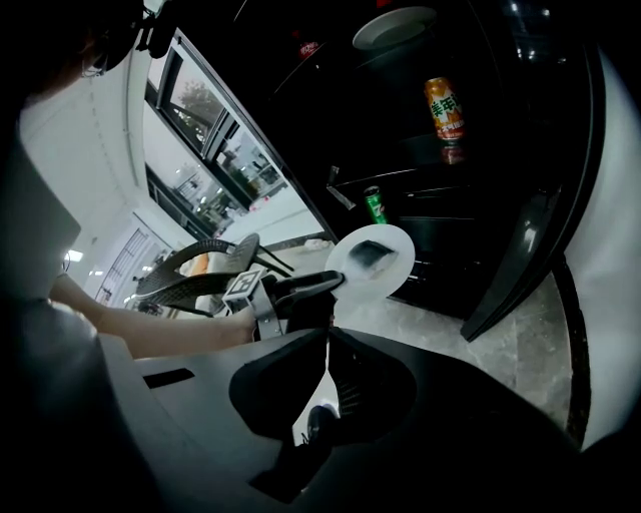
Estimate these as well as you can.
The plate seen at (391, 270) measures 11.3 cm across.
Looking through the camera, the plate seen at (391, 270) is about 19.9 cm away.
